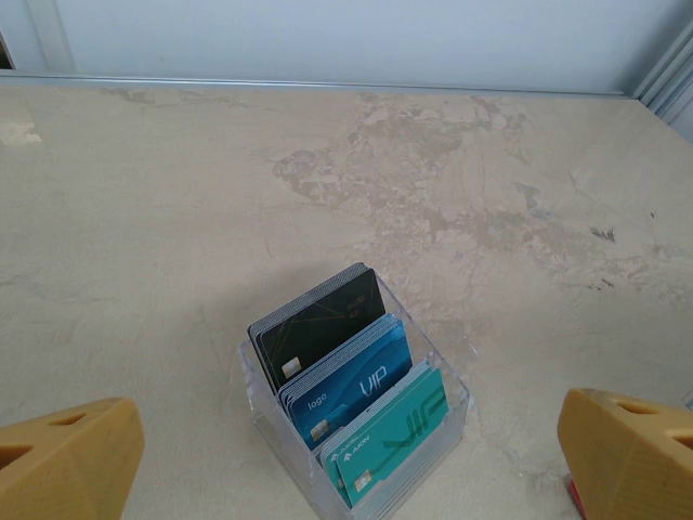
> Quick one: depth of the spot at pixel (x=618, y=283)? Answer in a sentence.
The camera is 0.416m from the spot at pixel (x=618, y=283).
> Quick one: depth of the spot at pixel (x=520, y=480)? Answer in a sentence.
The camera is 0.276m from the spot at pixel (x=520, y=480).
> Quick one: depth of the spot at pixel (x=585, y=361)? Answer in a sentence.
The camera is 0.348m from the spot at pixel (x=585, y=361).
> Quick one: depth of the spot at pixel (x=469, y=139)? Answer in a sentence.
The camera is 0.527m from the spot at pixel (x=469, y=139).
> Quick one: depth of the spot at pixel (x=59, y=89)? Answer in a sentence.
The camera is 0.430m from the spot at pixel (x=59, y=89).
